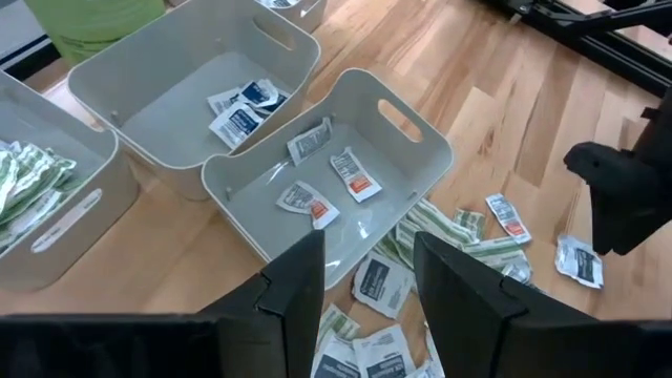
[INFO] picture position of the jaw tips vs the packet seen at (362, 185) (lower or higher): lower
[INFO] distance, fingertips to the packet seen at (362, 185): 10 inches
